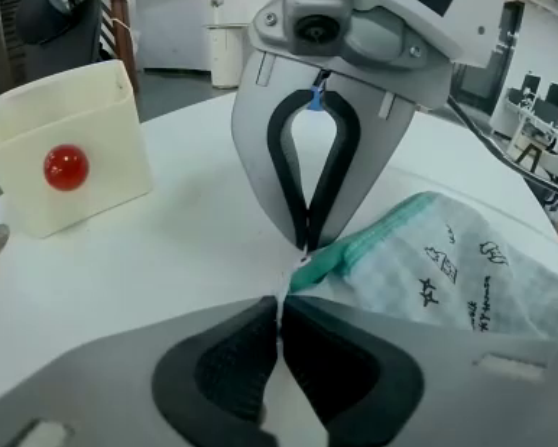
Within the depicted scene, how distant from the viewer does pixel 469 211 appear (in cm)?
14.9

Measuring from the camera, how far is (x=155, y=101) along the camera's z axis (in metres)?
1.843

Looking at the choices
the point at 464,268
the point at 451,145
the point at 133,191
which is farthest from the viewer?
the point at 451,145

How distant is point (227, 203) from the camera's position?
172 mm

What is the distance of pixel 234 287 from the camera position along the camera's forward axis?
12.3 centimetres

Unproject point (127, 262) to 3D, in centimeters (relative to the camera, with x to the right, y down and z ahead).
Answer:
(-9.7, 2.8, 12.5)

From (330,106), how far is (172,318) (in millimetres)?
136

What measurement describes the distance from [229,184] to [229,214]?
40 mm

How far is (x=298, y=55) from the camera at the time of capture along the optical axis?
0.096 m

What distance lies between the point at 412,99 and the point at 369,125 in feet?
0.101

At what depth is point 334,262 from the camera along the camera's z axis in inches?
4.80

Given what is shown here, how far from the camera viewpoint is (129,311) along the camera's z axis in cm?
10.5

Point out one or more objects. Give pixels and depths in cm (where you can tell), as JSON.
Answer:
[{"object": "glossy red ball", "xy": [65, 168]}, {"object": "teal toothed zip", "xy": [366, 243], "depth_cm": 12.6}, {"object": "cream boxy plastic tray", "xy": [106, 122], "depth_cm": 11.3}]

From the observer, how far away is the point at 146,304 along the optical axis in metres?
0.109

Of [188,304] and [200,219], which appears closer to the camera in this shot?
[188,304]

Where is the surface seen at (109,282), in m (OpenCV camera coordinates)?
(-0.103, 0.040, 0.114)

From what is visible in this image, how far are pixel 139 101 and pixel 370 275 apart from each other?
2.642m

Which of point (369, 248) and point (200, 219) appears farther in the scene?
point (200, 219)
